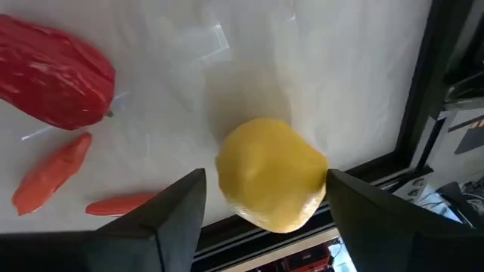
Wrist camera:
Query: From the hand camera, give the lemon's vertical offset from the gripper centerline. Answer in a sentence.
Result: In the gripper frame, the vertical correction needed to align with the lemon is 0.8 cm up.
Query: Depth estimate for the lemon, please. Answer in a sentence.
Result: The lemon appears at a camera distance of 10.1 cm.
